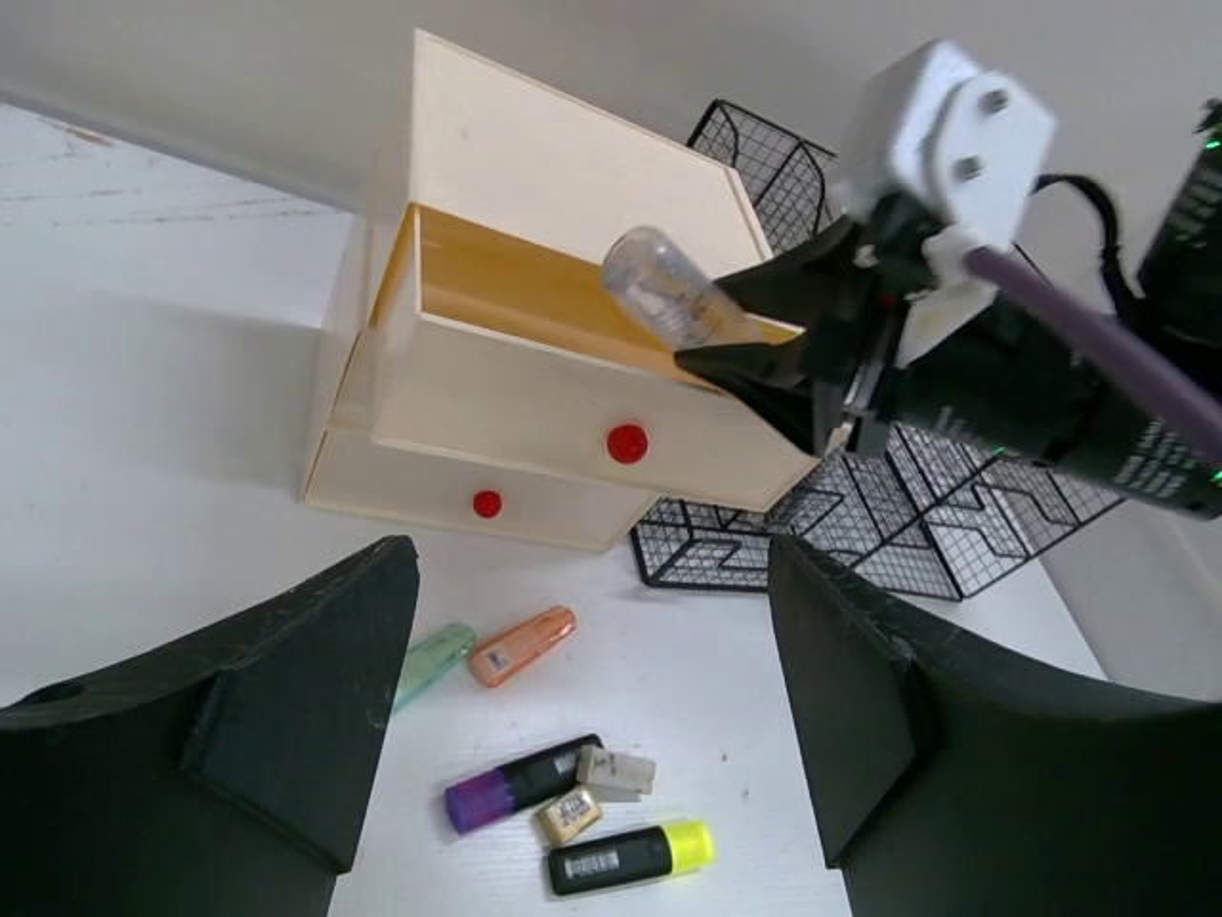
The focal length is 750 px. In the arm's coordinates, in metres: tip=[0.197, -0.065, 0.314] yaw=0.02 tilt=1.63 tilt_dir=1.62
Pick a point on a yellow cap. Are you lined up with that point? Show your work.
Yellow cap: at (690, 839)
Spot straight below the gripper: (299, 900)
Gap right in the picture ≈ 0.213 m
Gap up in the picture ≈ 0.053 m
Picture right, in the arm's axes = (cos(yaw), sin(yaw)) = (cos(0.02), sin(0.02)) = (1.000, 0.020)
Picture up, in the arm's axes = (-sin(yaw), cos(yaw)) = (-0.020, 1.000)
Move = gap right × picture right + gap up × picture up = 0.213 × (1.000, 0.020) + 0.053 × (-0.020, 1.000) = (0.212, 0.057) m
Target = tip + move = (0.197, -0.065) + (0.212, 0.057) = (0.409, -0.008) m
Distance to move = √(0.212² + 0.057²) = 0.220 m
Lined up (within 0.02 m)? 0.220 ≥ 0.02, so no
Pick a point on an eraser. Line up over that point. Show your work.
Eraser: at (604, 768)
Spot straight below the gripper: (299, 900)
Gap right in the picture ≈ 0.151 m
Gap up in the picture ≈ 0.082 m
Picture right, in the arm's axes = (cos(yaw), sin(yaw)) = (cos(0.02), sin(0.02)) = (1.000, 0.020)
Picture up, in the arm's axes = (-sin(yaw), cos(yaw)) = (-0.020, 1.000)
Move = gap right × picture right + gap up × picture up = 0.151 × (1.000, 0.020) + 0.082 × (-0.020, 1.000) = (0.149, 0.085) m
Target = tip + move = (0.197, -0.065) + (0.149, 0.085) = (0.346, 0.020) m
Distance to move = √(0.149² + 0.085²) = 0.172 m
Already lined up (within 0.02 m)? 0.172 ≥ 0.02, so no
